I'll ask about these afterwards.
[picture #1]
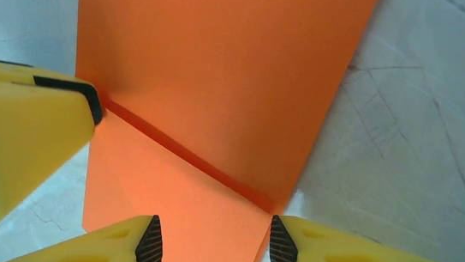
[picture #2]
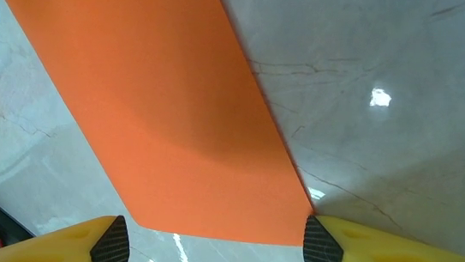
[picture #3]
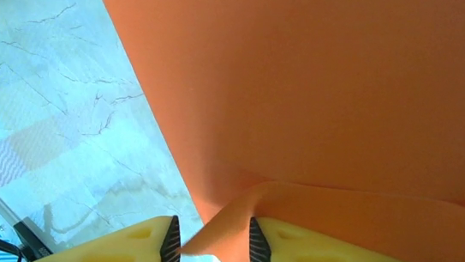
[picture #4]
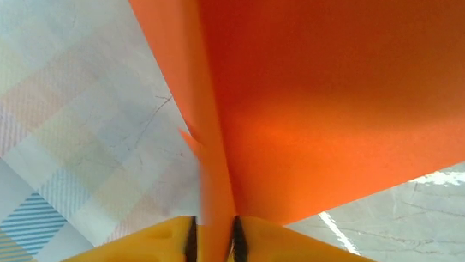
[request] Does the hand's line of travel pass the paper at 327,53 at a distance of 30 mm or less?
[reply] Nope.
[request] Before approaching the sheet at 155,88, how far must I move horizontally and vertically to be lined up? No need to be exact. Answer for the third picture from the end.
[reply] 19 mm to the left, 31 mm up.
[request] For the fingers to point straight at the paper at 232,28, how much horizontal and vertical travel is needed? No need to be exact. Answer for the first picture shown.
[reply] 5 mm to the right, 49 mm up.
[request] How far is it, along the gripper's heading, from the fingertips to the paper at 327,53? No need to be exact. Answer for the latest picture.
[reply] Approx. 14 mm.
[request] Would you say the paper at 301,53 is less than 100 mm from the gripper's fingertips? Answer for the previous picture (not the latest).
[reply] Yep.
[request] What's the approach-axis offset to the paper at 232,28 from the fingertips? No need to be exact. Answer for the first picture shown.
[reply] Approx. 30 mm.
